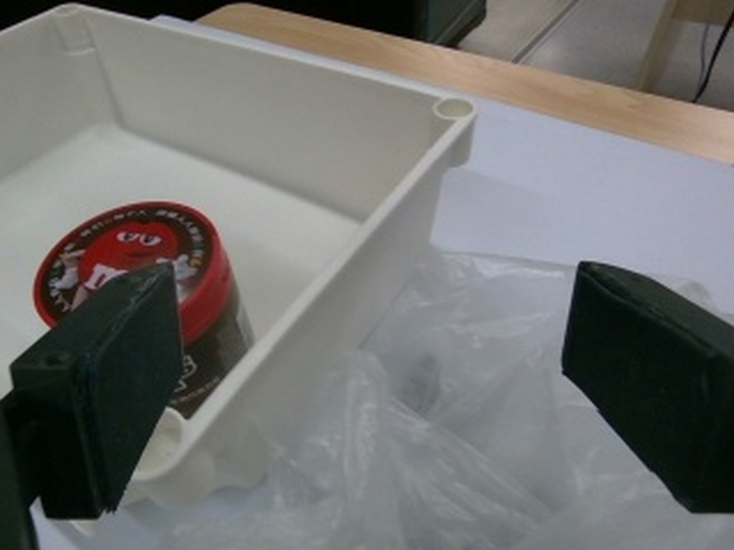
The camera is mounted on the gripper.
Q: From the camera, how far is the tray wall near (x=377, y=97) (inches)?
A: 9.3 inches
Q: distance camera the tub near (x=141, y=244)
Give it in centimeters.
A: 16.9 centimeters
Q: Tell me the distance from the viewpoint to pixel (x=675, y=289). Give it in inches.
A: 9.5 inches
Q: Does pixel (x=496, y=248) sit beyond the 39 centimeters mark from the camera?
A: No
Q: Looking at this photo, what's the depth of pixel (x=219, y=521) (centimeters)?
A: 17.9 centimeters
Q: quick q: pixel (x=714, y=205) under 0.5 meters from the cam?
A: Yes
